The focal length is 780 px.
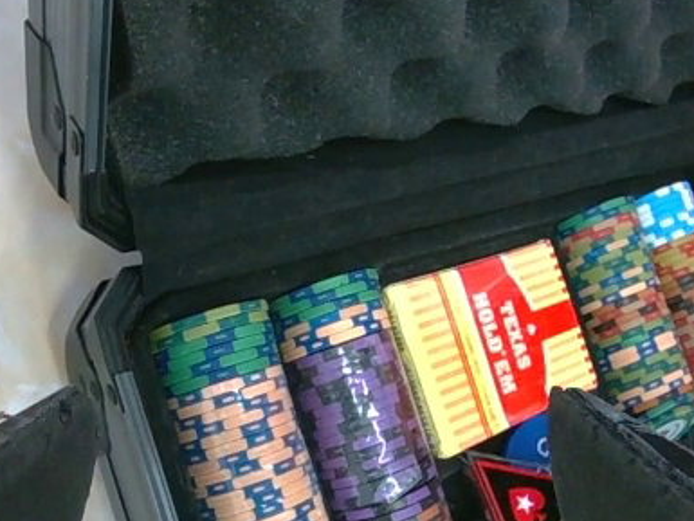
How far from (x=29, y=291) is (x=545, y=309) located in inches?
7.83

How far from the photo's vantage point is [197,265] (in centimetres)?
21.4

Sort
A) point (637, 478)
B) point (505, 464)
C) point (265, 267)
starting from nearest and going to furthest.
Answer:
1. point (637, 478)
2. point (265, 267)
3. point (505, 464)

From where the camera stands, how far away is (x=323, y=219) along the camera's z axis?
0.779ft

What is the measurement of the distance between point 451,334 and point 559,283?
0.216 ft

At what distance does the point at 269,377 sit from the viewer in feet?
0.744

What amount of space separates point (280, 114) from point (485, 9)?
0.278 feet

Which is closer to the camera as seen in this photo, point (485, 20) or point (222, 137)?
point (222, 137)

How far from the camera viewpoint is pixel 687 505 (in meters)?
0.092

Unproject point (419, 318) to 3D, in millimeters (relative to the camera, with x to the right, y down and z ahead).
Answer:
(26, 21, 286)

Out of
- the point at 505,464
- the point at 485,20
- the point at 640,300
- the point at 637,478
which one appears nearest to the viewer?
the point at 637,478

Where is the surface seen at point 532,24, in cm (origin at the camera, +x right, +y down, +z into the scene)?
(6.3, -8.0, 27.4)

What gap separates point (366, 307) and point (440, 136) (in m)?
0.071

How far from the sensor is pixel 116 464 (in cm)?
21.6

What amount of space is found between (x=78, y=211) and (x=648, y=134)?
241 millimetres

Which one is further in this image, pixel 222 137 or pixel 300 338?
pixel 300 338

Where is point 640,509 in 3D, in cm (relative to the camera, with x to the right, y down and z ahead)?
(4.0, 3.4, 10.5)

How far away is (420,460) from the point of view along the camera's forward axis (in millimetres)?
249

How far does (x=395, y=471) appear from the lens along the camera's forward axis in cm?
24.2

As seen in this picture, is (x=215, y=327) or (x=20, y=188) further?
(x=20, y=188)

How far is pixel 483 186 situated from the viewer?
0.282 meters

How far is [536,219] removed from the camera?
12.52 inches

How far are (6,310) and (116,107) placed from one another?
8.0 centimetres
